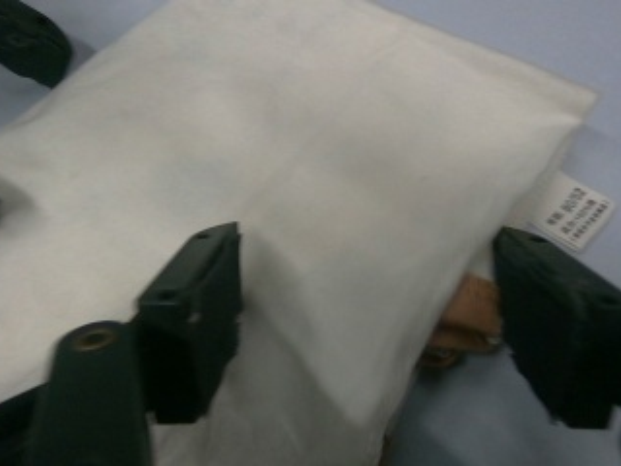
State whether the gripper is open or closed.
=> The gripper is open, with its fingers spread apart.
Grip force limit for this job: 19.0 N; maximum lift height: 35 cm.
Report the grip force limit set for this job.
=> 19.0 N
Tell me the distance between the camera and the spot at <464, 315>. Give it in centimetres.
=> 8.9 cm
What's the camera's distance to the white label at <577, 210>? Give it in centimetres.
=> 11.3 cm
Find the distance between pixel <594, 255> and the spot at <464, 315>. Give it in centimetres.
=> 4.6 cm
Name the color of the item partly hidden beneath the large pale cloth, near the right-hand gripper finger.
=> Brown, under the cloth.
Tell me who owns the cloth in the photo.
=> Can't tell from the photo.
